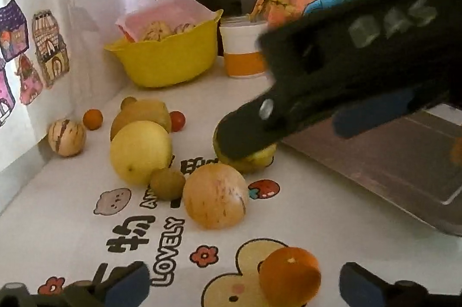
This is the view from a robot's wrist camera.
1. which is wider irl, the large yellow fruit at pixel column 141, row 148 or the small orange ball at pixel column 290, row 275?
the large yellow fruit
2. To end up at the yellow bowl at pixel column 170, row 61, does the small orange ball have to move farther from the camera or closer to it?
farther
3. The large yellow fruit at pixel column 141, row 148 stays where it is. Does the small orange ball need to be moved left or right to reach it?
left
